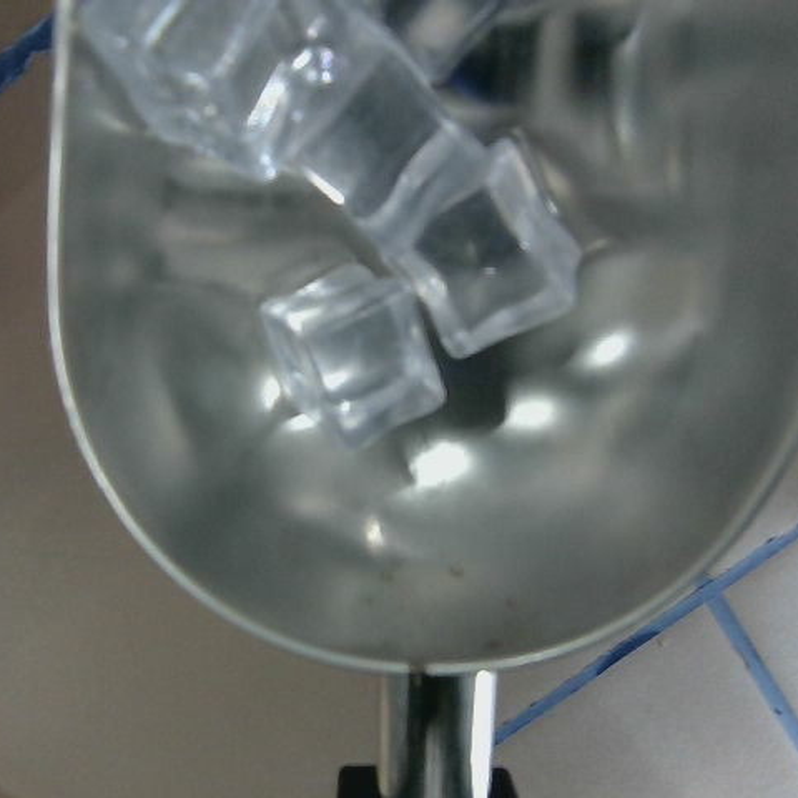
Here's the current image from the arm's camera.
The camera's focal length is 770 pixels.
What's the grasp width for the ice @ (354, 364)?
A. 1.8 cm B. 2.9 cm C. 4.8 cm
B
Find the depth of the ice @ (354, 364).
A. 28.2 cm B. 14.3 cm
B
